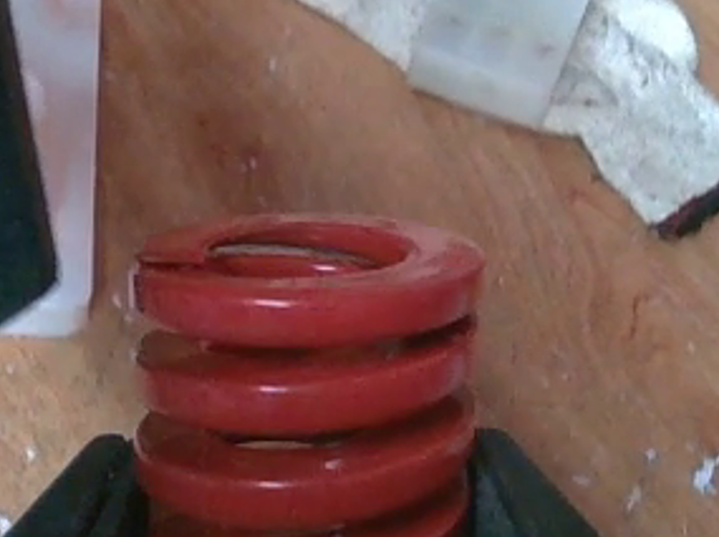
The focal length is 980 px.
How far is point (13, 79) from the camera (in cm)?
9.3
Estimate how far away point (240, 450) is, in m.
0.076
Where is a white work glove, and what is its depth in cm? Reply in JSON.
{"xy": [672, 152], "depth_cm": 33.7}
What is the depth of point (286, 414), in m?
0.072
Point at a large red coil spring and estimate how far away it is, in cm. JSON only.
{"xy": [309, 359], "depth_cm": 7.4}
